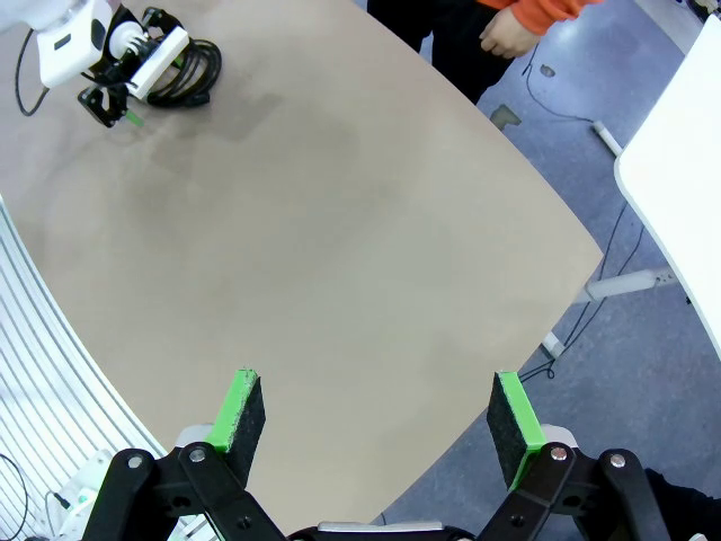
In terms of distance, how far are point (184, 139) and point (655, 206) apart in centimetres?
75.7

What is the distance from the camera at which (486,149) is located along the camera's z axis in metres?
0.52

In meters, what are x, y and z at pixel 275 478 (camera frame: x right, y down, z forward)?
(-0.098, 0.228, 0.423)

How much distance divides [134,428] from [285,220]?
0.40 meters

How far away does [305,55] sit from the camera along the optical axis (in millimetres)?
510

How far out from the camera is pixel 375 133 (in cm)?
50.3

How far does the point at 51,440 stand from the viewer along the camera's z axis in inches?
19.91

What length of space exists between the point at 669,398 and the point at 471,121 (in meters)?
1.81

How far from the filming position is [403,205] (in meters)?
0.49

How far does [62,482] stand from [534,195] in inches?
34.55

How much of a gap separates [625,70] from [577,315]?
1.51m

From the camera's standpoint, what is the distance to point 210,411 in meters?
0.43

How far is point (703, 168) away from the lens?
0.63m

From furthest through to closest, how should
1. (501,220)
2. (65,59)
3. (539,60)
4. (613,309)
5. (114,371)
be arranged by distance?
(539,60) > (613,309) > (501,220) > (114,371) > (65,59)

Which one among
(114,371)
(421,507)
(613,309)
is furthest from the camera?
(613,309)

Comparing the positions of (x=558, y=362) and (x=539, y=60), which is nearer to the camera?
(x=558, y=362)

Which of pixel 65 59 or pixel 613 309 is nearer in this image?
pixel 65 59

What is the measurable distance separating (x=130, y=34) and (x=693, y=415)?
2.45 metres

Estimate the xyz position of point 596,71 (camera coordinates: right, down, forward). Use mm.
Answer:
(1247, -1101, 1714)

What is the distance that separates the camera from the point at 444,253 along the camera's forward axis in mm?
491

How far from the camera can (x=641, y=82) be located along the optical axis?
1769 mm

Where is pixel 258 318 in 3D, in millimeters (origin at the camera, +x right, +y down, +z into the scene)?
(-116, 44, 450)

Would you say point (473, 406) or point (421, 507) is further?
point (421, 507)
